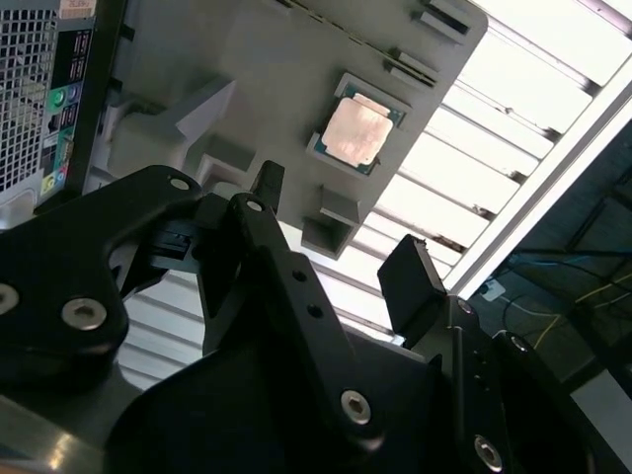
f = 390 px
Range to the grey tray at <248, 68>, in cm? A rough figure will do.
28 cm
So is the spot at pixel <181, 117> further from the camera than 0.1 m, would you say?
yes
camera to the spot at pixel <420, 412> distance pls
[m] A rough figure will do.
0.08 m
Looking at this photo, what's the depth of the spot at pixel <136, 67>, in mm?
283 mm
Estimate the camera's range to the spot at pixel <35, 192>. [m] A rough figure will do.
0.28 m
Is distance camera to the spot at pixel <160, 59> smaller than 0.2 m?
no
